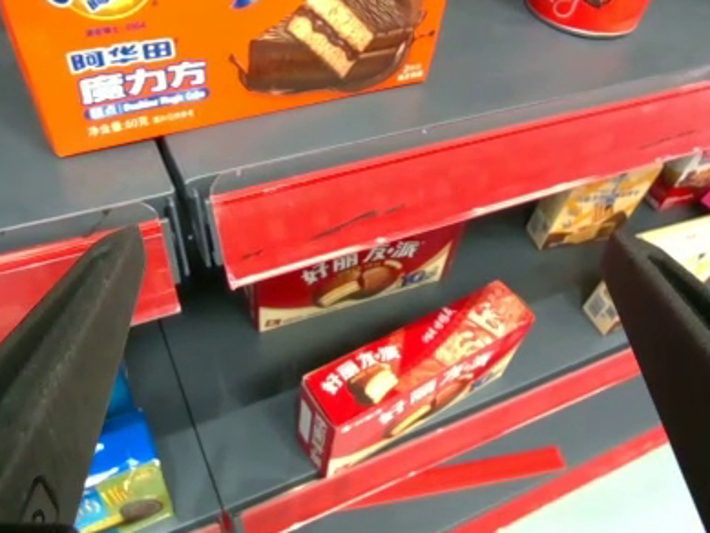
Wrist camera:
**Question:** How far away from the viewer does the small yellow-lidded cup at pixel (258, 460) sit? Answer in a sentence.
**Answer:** I'd need a view that shows the small yellow-lidded cup, and this one doesn't.

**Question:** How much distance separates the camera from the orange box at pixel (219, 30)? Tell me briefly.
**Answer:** 22.8 cm from the camera.

